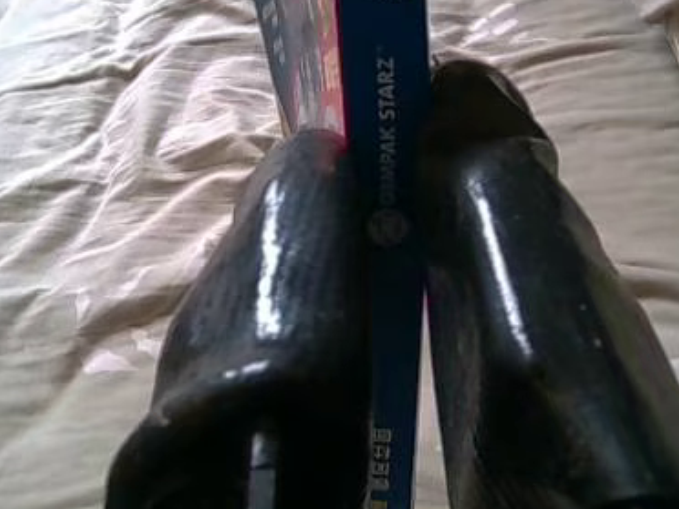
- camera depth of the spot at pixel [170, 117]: 54.1 centimeters
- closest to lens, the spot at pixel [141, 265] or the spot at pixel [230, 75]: the spot at pixel [141, 265]
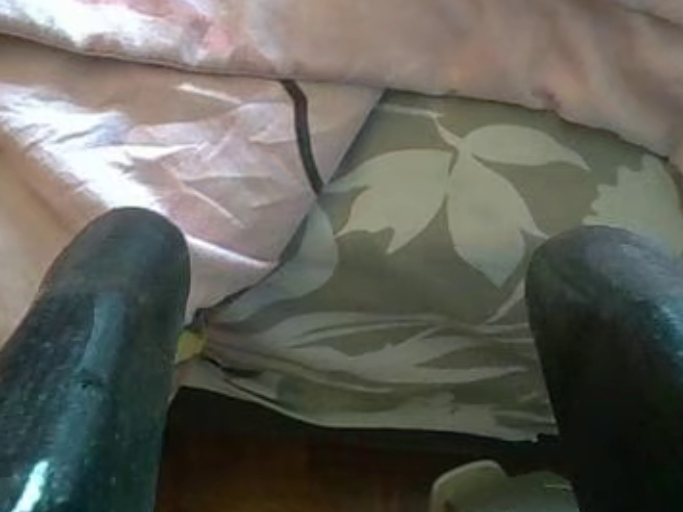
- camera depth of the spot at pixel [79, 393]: 6.1 centimeters
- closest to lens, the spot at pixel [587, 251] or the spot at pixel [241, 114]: the spot at pixel [587, 251]
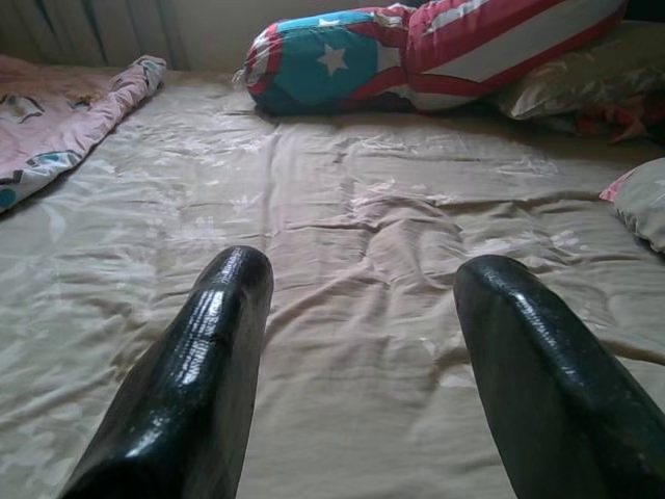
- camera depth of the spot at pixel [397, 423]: 35.8 centimeters
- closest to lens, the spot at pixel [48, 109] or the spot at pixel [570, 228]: the spot at pixel [570, 228]
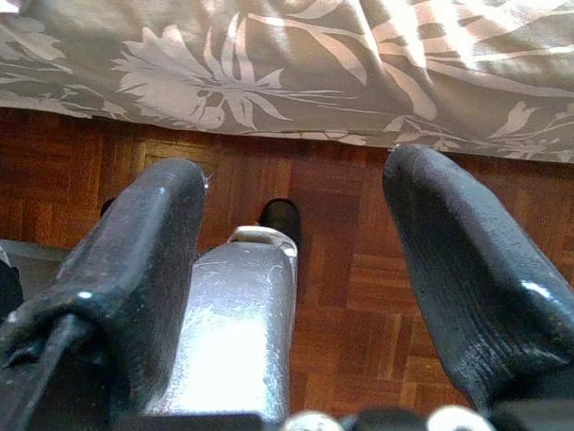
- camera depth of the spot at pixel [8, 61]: 36.2 centimeters
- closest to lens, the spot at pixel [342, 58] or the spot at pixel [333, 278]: the spot at pixel [342, 58]
